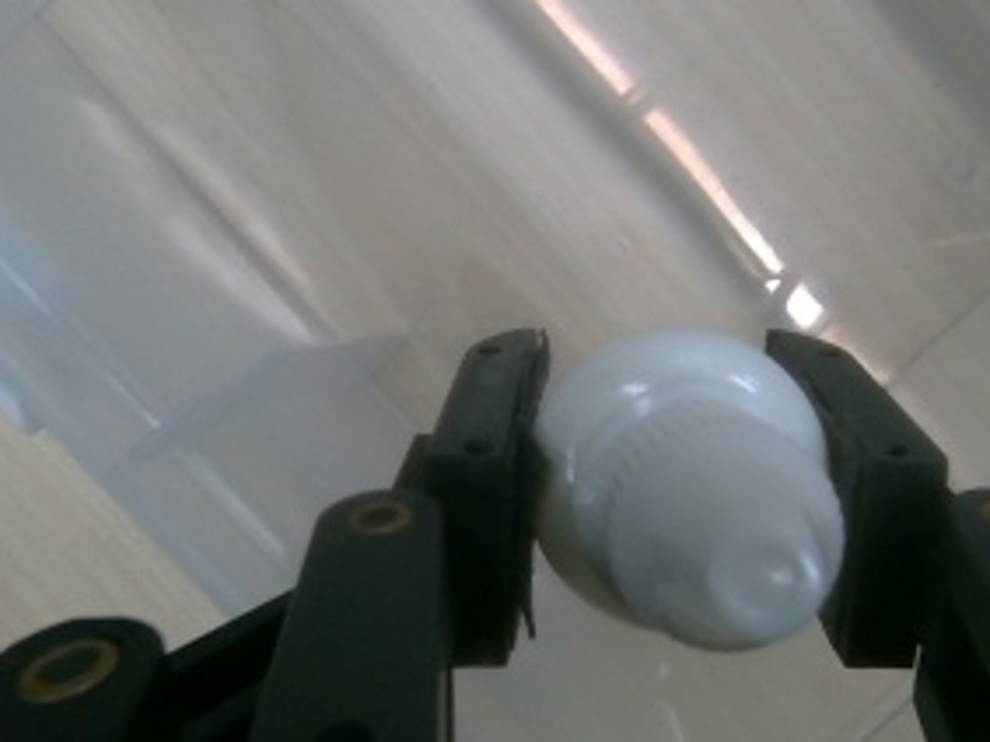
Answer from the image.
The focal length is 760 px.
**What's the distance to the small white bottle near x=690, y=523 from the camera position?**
6.8 cm

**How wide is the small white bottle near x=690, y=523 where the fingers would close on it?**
2.9 cm

